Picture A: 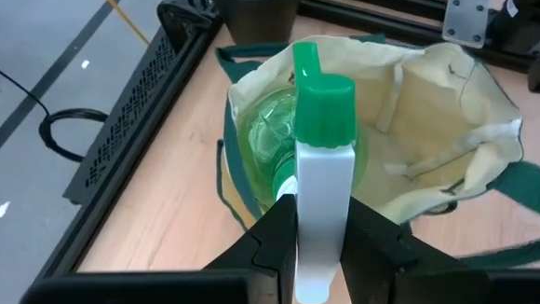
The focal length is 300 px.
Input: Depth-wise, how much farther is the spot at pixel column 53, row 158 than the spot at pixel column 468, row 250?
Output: 100.8 cm.
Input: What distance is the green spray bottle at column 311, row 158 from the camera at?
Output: 7.4 cm.
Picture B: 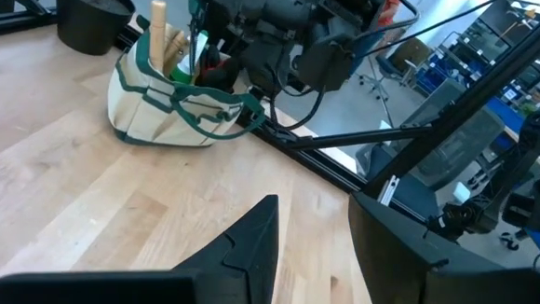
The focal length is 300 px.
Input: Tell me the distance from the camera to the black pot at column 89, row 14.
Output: 48.9 cm.
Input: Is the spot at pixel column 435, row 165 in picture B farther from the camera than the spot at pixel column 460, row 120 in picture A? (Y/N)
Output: Y.
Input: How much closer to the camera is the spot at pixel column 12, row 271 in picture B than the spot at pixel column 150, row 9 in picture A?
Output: 134.4 cm.
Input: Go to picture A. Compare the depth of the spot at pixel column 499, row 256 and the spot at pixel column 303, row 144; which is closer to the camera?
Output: The spot at pixel column 303, row 144.
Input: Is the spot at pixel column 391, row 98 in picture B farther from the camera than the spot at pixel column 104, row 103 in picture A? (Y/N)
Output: Y.
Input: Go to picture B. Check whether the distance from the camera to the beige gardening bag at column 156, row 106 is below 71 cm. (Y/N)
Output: Y.
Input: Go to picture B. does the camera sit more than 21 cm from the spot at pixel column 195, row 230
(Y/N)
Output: Y.
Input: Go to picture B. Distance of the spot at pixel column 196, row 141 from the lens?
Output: 50.1 cm.
